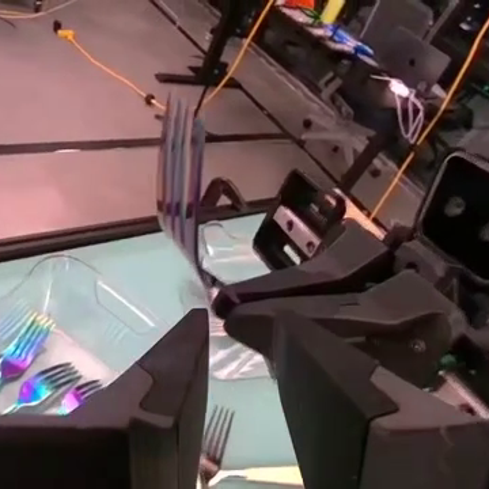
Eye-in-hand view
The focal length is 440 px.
If a robot asked for the item further right, in the camera's view, chose wrongly, which did it take, the iridescent fork @ 14,360 or the dark fork @ 216,433?
=> The iridescent fork
In a frame centered on the iridescent fork @ 14,360 with image x pointing right, is the x coordinate of the dark fork @ 216,433 positive or negative?
=> Positive
